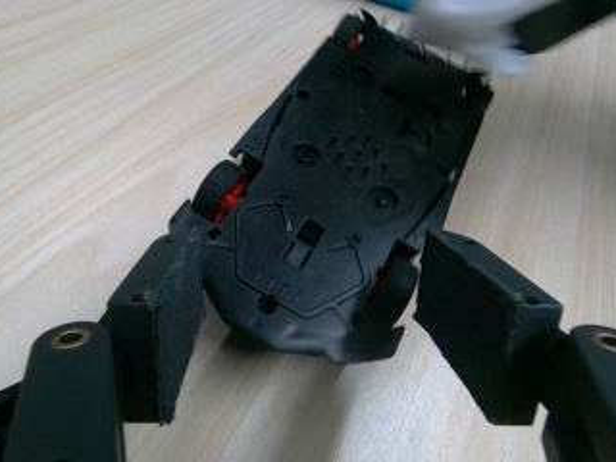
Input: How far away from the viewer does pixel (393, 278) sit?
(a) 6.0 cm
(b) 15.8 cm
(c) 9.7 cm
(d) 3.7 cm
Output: (c)
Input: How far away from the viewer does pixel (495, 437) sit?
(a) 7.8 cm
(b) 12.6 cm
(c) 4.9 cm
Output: (b)
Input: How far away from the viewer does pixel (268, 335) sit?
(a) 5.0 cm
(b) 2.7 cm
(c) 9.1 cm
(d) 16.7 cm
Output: (c)
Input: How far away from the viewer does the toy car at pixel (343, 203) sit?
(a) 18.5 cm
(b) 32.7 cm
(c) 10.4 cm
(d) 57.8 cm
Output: (c)
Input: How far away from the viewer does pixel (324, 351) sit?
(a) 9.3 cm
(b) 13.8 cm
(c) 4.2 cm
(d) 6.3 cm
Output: (a)
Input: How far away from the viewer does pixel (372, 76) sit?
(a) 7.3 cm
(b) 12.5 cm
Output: (b)
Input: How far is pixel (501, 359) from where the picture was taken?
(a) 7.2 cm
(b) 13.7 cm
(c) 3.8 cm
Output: (a)
